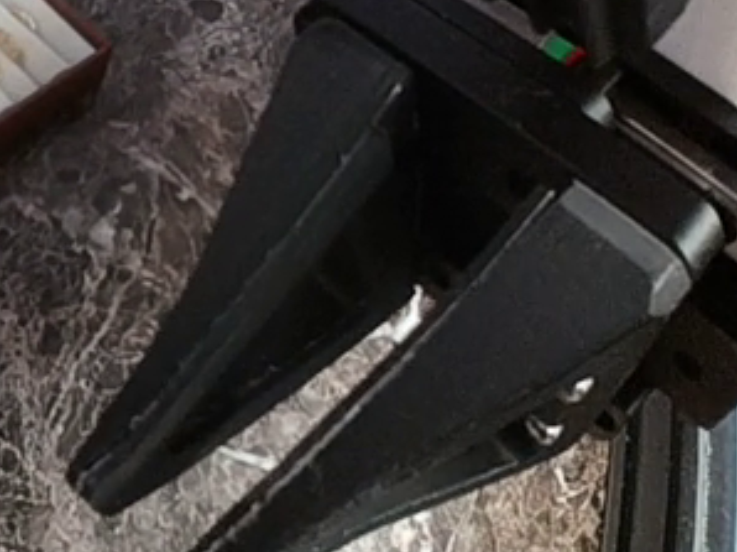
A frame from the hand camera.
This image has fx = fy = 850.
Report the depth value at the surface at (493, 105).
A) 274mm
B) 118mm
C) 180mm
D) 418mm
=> B) 118mm
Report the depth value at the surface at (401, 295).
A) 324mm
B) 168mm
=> B) 168mm
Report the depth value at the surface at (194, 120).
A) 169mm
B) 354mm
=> B) 354mm
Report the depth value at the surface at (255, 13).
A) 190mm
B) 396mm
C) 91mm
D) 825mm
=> B) 396mm
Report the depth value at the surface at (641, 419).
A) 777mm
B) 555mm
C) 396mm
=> C) 396mm
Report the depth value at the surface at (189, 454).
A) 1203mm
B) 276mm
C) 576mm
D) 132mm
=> D) 132mm
